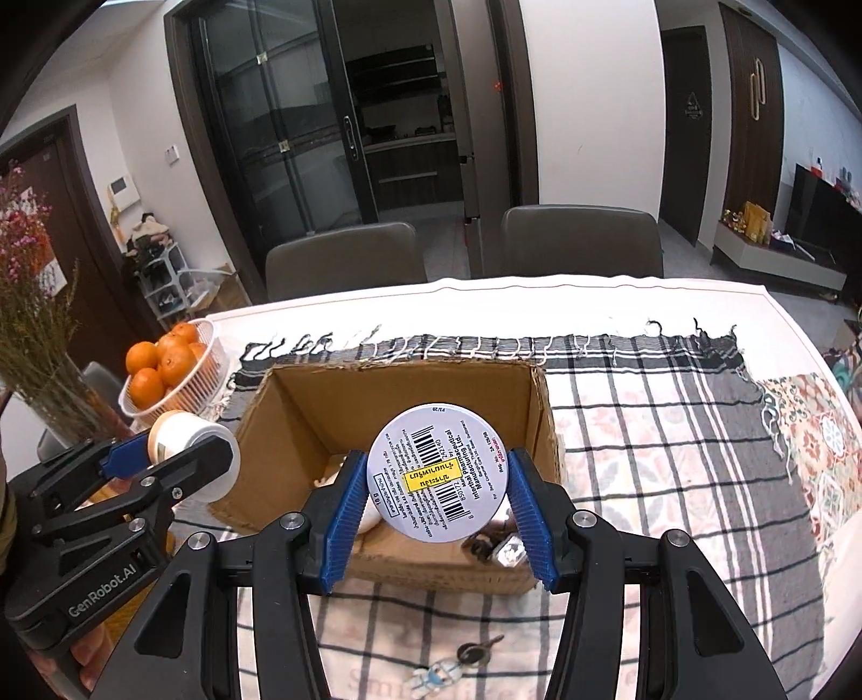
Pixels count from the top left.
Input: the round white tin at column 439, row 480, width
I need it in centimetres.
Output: 4.6
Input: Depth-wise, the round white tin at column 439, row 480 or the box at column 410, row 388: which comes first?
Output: round white tin
